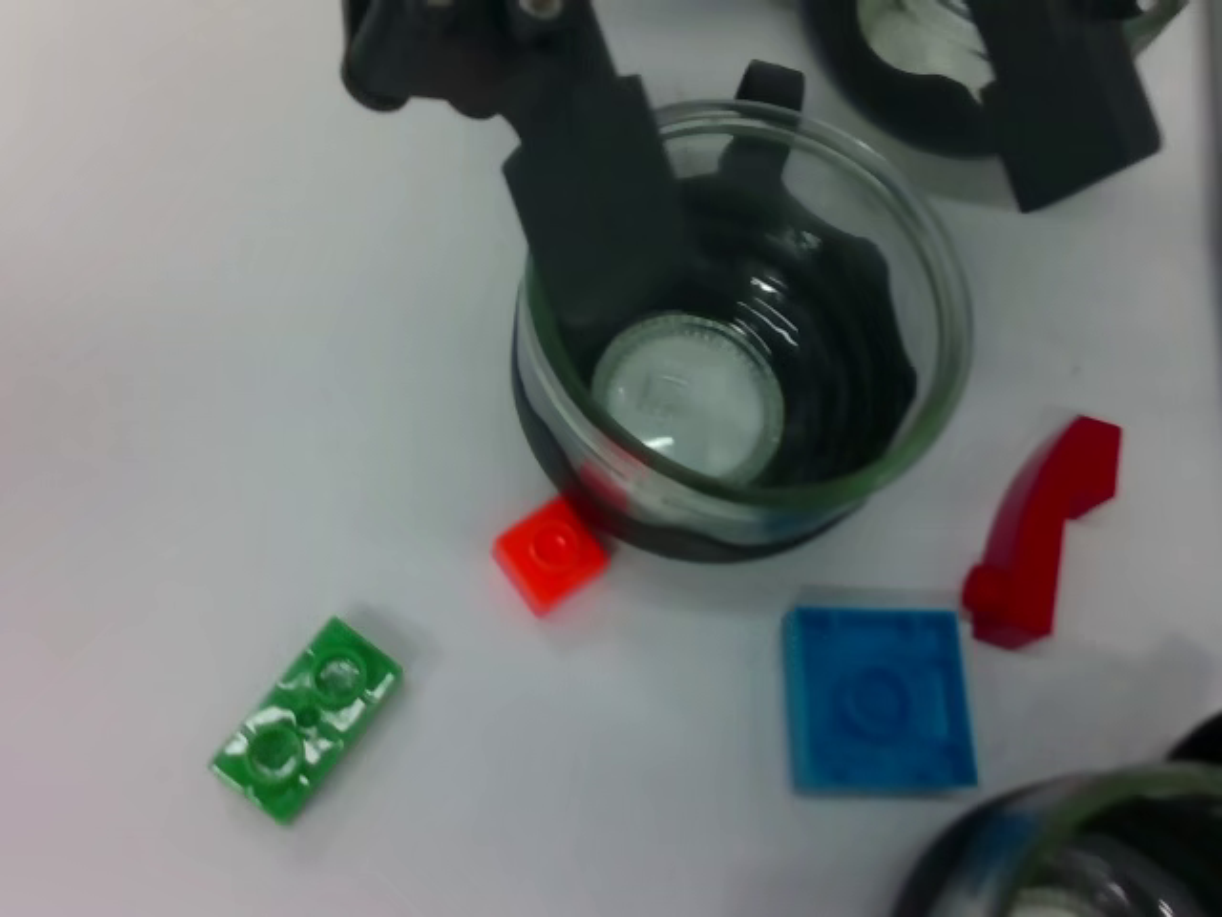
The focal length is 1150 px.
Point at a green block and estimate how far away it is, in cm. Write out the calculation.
Location: (281, 753)
Edge pixels: (272, 691), (346, 751)
Size in the image = sqrt((346 - 272)**2 + (751 - 691)**2) = 95 px
Real size ~ 1.6 cm
Distance from the camera = focal length * real size / size in the image = 1150 * 1.6 / 95 = 19.4 cm
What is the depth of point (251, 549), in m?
0.21
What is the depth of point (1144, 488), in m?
0.25
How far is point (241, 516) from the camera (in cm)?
21.5
